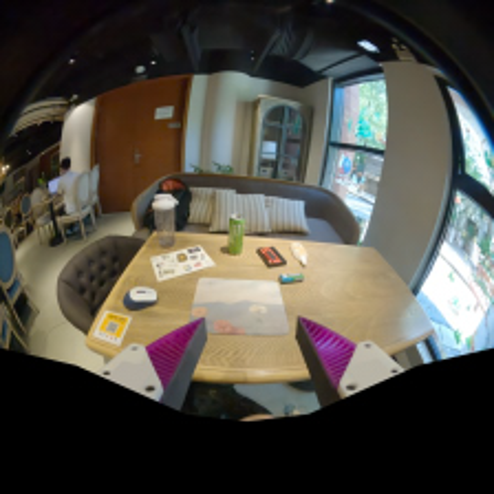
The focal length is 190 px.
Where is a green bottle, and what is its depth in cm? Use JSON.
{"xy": [237, 232], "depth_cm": 71.3}
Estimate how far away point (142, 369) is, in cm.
7.3
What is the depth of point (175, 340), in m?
0.11
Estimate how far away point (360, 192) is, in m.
1.82
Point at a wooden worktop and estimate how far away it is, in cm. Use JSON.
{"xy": [353, 298], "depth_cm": 57.6}
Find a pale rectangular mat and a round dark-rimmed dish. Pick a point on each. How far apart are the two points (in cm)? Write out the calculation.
Pale rectangular mat: at (243, 305), depth ~ 53.2 cm
Round dark-rimmed dish: at (142, 296), depth ~ 47.3 cm
Difference across the image ~ 28.7 cm
Depth difference = 53.2 - 47.3 = 5.9 cm
Straight-line distance = sqrt(difference across the image**2 + depth difference**2) = sqrt(28.7**2 + 5.9**2) = 29.3 cm
